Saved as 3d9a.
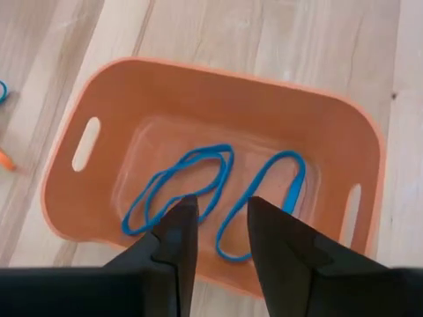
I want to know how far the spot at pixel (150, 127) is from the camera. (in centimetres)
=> 20.3 cm
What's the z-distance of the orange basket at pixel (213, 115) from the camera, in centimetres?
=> 18.5 cm
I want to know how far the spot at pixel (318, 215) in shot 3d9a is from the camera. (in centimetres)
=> 17.3 cm
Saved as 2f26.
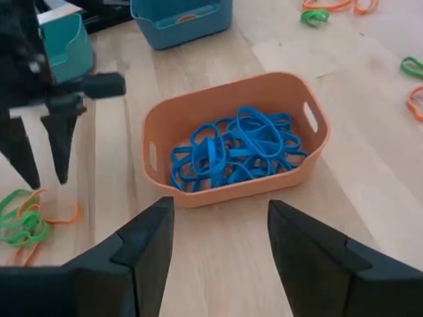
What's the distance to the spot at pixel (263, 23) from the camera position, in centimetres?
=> 43.7 cm
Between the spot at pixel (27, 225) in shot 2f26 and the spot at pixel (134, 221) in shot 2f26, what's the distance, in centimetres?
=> 26.4 cm
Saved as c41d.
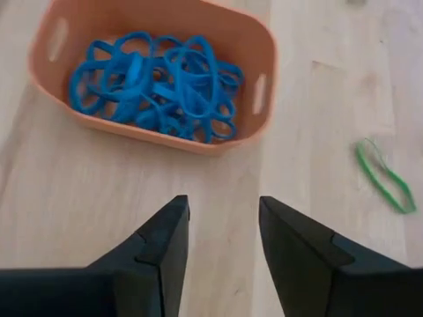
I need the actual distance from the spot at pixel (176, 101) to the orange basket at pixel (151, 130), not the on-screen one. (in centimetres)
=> 2.8 cm
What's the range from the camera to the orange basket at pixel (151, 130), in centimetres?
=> 20.8 cm
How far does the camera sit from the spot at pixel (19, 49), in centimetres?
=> 21.7 cm
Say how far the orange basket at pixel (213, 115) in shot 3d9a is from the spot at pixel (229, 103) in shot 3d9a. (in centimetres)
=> 2.1 cm
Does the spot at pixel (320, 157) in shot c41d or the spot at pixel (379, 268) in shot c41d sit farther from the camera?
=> the spot at pixel (320, 157) in shot c41d
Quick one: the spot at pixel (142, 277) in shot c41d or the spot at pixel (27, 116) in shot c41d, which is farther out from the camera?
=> the spot at pixel (27, 116) in shot c41d
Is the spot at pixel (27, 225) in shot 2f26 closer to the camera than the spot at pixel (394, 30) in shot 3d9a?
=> no
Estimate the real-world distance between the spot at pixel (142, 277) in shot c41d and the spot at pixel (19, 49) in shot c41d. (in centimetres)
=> 24.3 cm
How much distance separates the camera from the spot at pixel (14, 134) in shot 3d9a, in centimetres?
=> 22.1 cm
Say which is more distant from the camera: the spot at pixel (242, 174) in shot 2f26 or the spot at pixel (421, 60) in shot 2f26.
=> the spot at pixel (421, 60) in shot 2f26
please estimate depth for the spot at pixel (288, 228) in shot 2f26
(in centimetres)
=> 8.9 cm
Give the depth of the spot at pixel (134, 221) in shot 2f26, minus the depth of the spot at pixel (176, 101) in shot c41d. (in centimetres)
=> -12.5 cm
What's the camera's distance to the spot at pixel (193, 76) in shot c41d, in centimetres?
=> 20.9 cm
